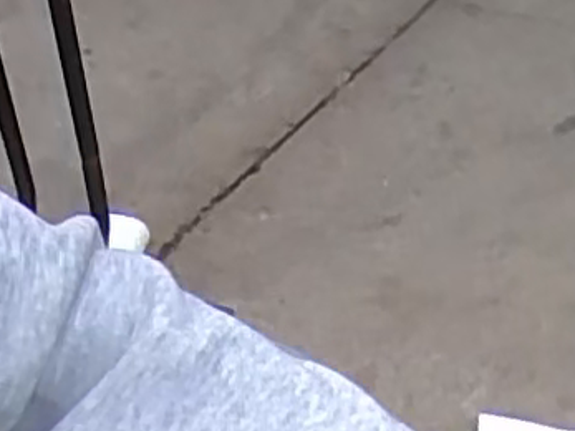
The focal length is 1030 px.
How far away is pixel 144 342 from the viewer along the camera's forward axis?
0.995ft

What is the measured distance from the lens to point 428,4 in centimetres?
160.1

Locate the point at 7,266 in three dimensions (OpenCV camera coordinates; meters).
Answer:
(-0.084, 0.015, 0.313)

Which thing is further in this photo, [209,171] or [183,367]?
[209,171]

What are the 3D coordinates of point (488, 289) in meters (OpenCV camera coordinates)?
(0.228, 0.084, 1.159)

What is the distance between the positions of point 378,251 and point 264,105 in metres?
0.292

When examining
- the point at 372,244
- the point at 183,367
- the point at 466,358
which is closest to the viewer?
the point at 183,367

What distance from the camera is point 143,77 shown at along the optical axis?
52.61 inches

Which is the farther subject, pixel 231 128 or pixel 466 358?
pixel 231 128

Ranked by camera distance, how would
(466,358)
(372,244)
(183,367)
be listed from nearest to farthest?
(183,367) → (466,358) → (372,244)

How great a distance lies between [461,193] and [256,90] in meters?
0.308

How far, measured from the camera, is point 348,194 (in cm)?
125.7

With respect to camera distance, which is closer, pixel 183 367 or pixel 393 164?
pixel 183 367

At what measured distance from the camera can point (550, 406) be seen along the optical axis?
1.063 metres

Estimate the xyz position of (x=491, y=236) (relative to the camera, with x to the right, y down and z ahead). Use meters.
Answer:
(0.243, 0.025, 1.216)

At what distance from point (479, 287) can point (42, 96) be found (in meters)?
0.600

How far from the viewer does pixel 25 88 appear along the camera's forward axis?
1332 mm

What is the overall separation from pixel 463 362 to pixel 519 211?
0.266 meters

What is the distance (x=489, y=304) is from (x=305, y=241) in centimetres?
22.9

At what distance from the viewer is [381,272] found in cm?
118.0

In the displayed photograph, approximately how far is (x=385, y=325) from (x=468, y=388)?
10.9 centimetres

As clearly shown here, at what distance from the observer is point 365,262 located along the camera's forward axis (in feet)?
3.877

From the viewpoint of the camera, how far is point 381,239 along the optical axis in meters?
1.210
